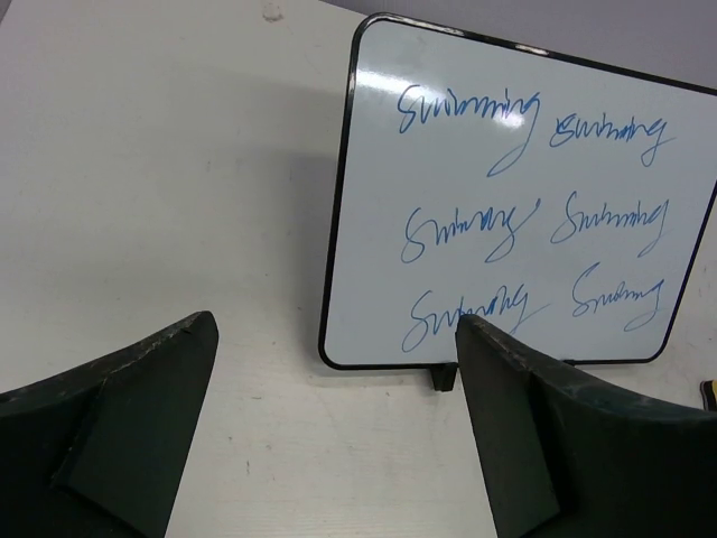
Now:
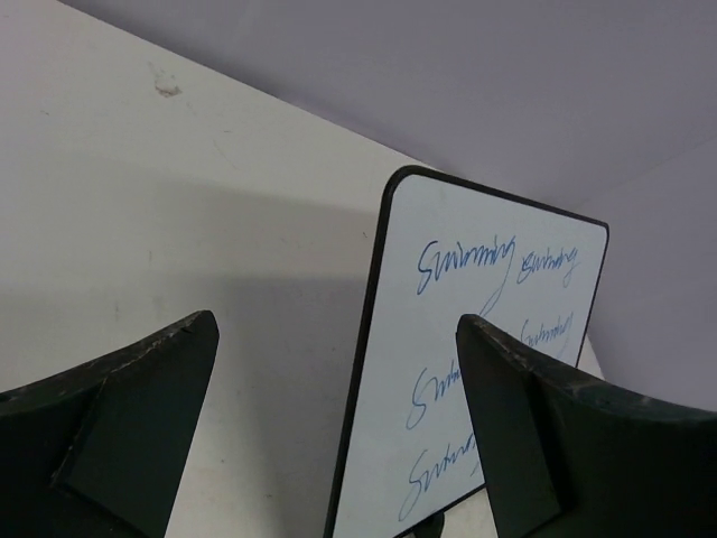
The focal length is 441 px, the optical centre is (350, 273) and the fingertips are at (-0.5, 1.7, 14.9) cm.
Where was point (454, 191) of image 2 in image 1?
[438, 38]
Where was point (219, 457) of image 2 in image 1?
[264, 272]
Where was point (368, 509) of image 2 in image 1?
[363, 323]
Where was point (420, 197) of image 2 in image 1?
[394, 43]
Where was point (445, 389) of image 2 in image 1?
[449, 236]
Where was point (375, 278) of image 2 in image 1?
[348, 118]
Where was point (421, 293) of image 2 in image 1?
[405, 132]
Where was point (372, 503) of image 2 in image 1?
[368, 320]
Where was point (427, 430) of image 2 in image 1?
[429, 270]
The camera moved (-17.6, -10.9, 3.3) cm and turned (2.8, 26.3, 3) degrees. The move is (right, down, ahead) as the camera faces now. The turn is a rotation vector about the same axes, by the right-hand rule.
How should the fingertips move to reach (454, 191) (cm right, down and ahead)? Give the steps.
In image 1: (438, 38)
Lens distortion: small
Corrected for the turn = (438, 38) rotated by (-2.8, -26.3, -3) degrees = (220, 62)
Shift in x = 220 − 454 = -234 px
Pixels from centre = 220 − 350 = -130 px
Depth = (focal length × move right − pixels from centre × move ahead) / shift = (441 × (-17.6) − (-130) × 3.3) / (-234) = (-7761.6 − (-429)) / (-234) = -7332.6 / (-234) = 31.3 cm
Right of the camera = (x − centre x) × depth / focal length = (454 − 350) × 31.3 / 441 = 7.4 cm
Down from the camera = (y − centre y) × depth / focal length = (191 − 273) × 31.3 / 441 = -5.8 cm
Offset = (right, down, depth) − fingertips = (7.4, -5.8, 31.3) − (-0.5, 1.7, 14.9) = (7.9, -7.5, 16.4) cm
Between the fingers? no
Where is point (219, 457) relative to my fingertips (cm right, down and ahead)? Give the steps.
In image 1: (264, 272)
Lens distortion: small
Corrected for the turn = (264, 272) rotated by (-2.8, -26.3, -3) degrees = (14, 308)
Shift in x = 14 − 219 = -205 px
Pixels from centre = 14 − 350 = -336 px
Depth = (focal length × move right − pixels from centre × move ahead) / shift = (441 × (-17.6) − (-336) × 3.3) / (-205) = (-7761.6 − (-1108.8)) / (-205) = -6652.8 / (-205) = 32.5 cm
Right of the camera ≈ -9.7 cm
Down from the camera ≈ 13.7 cm
Offset = (right, down, depth) − fingertips = (-9.7, 13.7, 32.5) − (-0.5, 1.7, 14.9) = (-9.2, 12.0, 17.6) cm
Between the fingers? no
